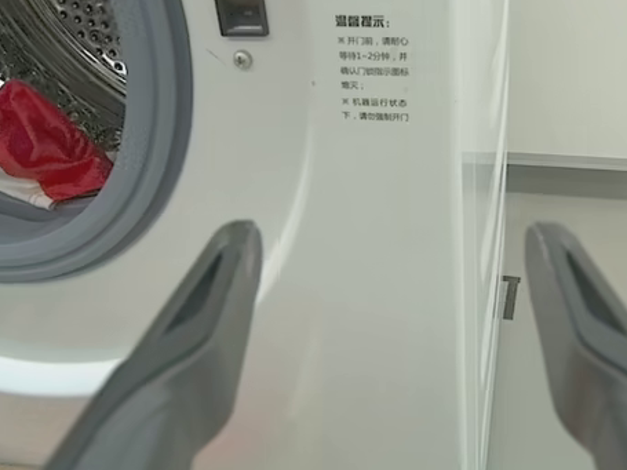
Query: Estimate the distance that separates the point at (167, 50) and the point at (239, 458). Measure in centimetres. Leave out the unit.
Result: 24.7
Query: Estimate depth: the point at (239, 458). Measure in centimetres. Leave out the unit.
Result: 41.6
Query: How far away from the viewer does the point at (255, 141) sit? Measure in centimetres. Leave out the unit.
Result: 30.1
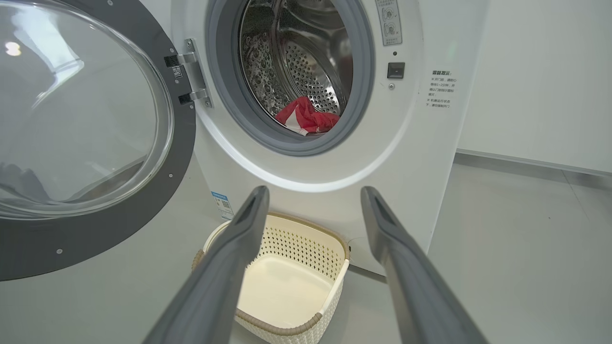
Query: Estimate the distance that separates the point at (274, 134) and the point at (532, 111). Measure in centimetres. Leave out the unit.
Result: 77.2
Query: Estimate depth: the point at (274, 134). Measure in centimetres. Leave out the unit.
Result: 48.0
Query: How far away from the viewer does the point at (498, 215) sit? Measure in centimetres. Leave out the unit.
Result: 64.8
